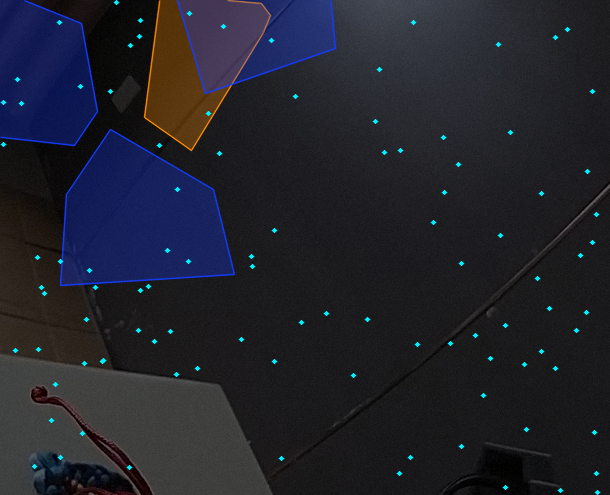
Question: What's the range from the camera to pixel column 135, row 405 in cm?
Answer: 36.1 centimeters

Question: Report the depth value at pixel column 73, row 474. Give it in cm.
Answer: 25.8 centimeters

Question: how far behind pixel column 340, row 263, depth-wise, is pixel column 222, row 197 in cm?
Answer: 18.5 centimeters

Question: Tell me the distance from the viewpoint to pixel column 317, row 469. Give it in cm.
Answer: 77.0 centimeters

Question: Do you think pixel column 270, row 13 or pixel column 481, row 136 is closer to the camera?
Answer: pixel column 481, row 136

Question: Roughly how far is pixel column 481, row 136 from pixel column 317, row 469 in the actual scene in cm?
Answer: 56.3 centimeters

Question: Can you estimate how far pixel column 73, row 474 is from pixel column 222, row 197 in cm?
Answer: 82.6 centimeters

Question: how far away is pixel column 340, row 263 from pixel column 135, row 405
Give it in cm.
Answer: 54.4 centimeters

